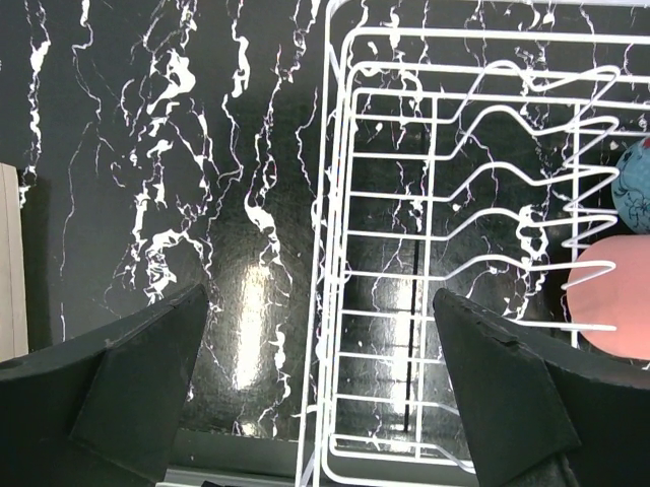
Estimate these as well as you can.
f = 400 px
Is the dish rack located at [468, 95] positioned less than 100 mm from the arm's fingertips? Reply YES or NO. NO
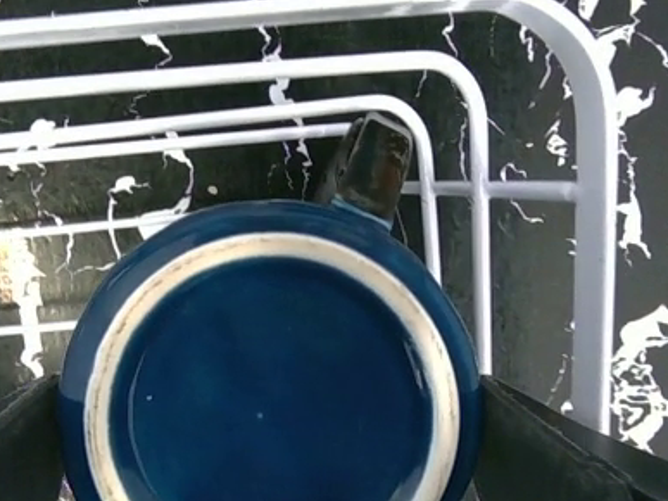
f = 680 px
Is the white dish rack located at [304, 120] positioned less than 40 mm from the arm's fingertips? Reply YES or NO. NO
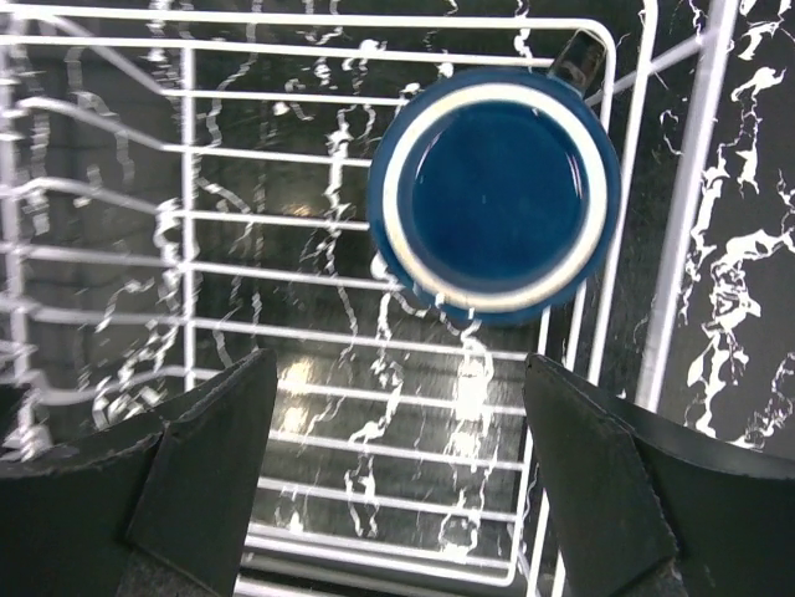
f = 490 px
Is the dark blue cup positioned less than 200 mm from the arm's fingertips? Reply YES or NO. YES
